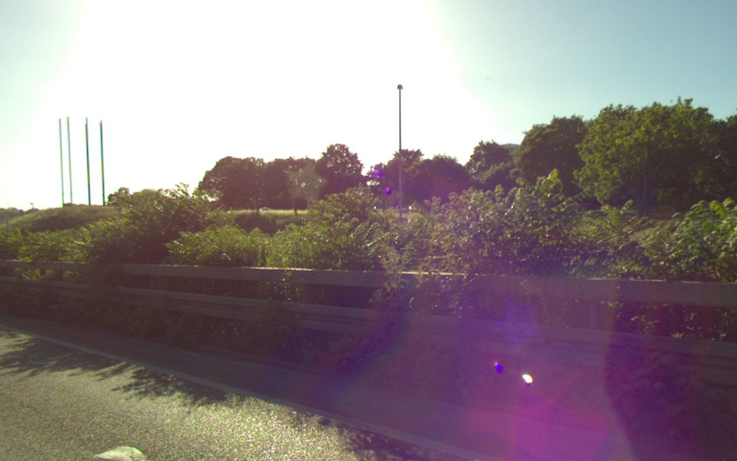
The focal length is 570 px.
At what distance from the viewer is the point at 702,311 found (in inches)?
198

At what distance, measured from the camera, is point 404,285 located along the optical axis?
5934 mm

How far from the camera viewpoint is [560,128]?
245 feet

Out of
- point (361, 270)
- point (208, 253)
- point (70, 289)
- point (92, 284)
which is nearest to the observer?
point (361, 270)

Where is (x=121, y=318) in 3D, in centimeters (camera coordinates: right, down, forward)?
(-437, 152, 1054)

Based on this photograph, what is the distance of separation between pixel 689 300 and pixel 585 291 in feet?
2.75

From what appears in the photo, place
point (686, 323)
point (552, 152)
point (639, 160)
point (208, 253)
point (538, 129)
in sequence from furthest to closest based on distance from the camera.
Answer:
point (538, 129) > point (552, 152) > point (639, 160) > point (208, 253) > point (686, 323)

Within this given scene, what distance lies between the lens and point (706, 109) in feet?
146

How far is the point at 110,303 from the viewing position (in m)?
11.1

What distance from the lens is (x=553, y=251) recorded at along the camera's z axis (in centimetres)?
553

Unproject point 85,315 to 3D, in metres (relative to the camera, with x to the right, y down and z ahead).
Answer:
(-5.39, 1.59, 11.43)

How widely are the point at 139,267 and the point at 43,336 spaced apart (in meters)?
1.84

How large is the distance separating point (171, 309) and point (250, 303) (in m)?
2.33

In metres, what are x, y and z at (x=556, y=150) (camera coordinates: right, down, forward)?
(24.43, -10.09, 72.68)

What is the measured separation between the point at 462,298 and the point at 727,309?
2715 mm

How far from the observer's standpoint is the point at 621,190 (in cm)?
5149

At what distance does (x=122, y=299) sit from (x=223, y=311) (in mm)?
3215

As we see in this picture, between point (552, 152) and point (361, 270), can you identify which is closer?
point (361, 270)

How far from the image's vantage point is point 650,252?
4831 mm

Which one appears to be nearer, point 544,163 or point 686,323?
point 686,323

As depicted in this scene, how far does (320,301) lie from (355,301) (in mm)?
693

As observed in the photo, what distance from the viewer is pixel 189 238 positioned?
432 inches
